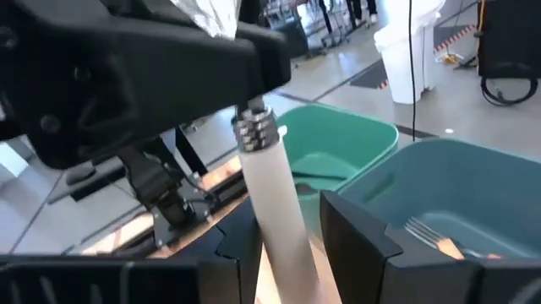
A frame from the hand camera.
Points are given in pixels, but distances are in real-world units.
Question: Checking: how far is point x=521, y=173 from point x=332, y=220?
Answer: 30.3 cm

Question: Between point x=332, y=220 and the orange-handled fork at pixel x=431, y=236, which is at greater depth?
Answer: the orange-handled fork at pixel x=431, y=236

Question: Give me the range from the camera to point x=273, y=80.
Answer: 7.3 cm

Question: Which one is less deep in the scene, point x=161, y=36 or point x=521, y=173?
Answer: point x=161, y=36

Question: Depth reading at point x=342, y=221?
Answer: 8.3 cm

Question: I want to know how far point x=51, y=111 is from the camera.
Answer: 8.6 cm

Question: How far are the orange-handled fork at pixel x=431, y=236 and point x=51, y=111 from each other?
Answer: 41.5 cm

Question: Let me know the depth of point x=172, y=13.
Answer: 9.6 cm

